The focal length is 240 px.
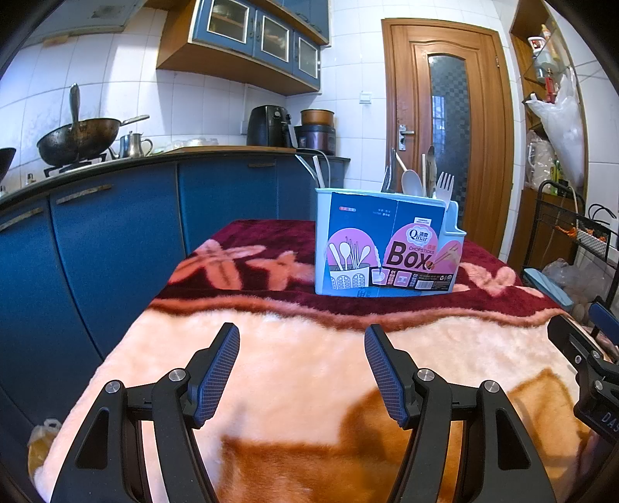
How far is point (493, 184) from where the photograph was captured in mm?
1074

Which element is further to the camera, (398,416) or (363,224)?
(363,224)

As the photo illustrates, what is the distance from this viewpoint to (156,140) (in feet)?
2.85

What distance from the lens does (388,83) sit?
1167 millimetres

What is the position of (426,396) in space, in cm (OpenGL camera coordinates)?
(4.1, -4.4, -6.3)

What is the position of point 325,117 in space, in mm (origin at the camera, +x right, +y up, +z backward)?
(140, 951, -1330)

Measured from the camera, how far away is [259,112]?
1.10 meters

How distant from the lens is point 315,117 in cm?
132.4

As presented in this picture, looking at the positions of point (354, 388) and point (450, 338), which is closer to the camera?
point (354, 388)

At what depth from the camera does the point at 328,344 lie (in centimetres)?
19.0

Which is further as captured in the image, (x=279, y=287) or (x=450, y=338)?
(x=279, y=287)

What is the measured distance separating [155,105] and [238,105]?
1.872 ft

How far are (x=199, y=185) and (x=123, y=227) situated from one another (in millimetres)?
268

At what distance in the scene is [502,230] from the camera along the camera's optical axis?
112.1 centimetres

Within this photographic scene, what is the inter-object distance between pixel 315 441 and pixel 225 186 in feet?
2.55

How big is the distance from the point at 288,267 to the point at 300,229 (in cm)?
19.1

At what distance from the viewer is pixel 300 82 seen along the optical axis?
1225 millimetres

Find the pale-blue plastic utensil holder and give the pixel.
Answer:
[381, 248]
